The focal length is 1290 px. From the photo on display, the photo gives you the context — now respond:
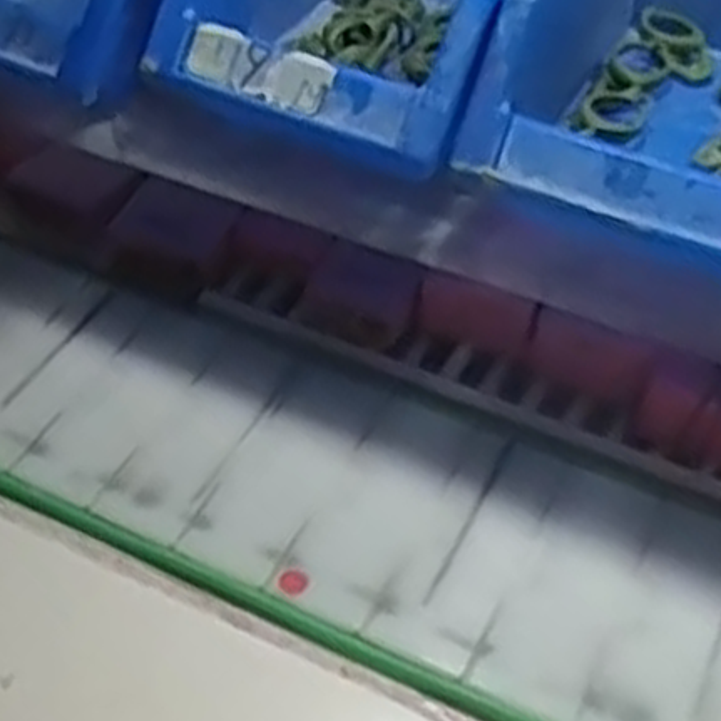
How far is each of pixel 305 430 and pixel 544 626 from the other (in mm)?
122

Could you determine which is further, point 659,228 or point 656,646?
point 656,646

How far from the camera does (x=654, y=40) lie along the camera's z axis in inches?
21.06

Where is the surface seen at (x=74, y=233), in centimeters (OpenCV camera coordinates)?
(-13.8, -6.1, 61.5)

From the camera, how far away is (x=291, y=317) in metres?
0.586

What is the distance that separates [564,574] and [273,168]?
7.19 inches

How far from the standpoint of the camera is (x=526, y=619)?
1.535 feet

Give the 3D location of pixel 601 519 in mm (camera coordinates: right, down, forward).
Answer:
(91, 60, 506)

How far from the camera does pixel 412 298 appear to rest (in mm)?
570

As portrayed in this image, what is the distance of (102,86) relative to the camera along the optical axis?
1.580ft

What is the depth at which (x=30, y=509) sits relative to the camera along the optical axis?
49.8 cm

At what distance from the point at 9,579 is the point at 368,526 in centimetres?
13.4

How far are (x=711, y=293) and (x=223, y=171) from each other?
18.1 centimetres

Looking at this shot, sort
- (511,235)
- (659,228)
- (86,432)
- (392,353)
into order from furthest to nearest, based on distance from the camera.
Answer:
(392,353) → (86,432) → (511,235) → (659,228)

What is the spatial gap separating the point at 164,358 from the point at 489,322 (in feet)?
0.478

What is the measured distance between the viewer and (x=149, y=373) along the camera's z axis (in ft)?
1.781

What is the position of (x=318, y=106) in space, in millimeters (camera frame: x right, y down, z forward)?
(-15, -91, 458)

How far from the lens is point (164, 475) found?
19.68 inches

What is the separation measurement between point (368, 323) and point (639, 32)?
16.6 centimetres

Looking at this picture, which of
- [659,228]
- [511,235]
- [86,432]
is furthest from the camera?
[86,432]

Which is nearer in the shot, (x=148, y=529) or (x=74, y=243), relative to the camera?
(x=148, y=529)

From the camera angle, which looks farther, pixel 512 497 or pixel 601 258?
pixel 512 497

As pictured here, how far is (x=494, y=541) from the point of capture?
0.490 m
